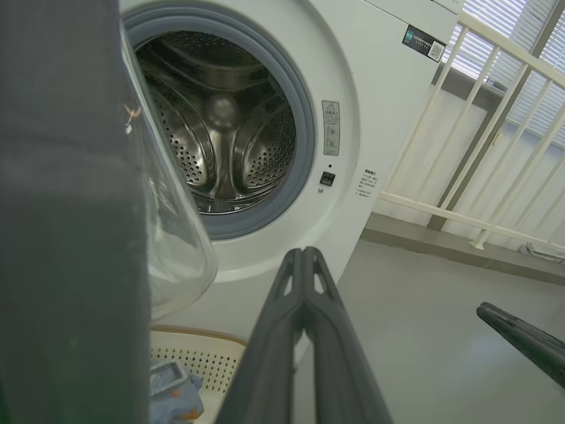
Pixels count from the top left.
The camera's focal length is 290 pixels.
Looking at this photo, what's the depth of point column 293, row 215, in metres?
The depth is 0.497 m.
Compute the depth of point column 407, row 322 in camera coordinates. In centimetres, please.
Roughly 90.0 cm from the viewpoint.
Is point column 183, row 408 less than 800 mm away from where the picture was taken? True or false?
true
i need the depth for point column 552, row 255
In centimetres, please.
Looks like 142.9 cm.
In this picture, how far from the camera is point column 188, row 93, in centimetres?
Maybe 65.5 cm.
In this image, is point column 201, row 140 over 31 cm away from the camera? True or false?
true
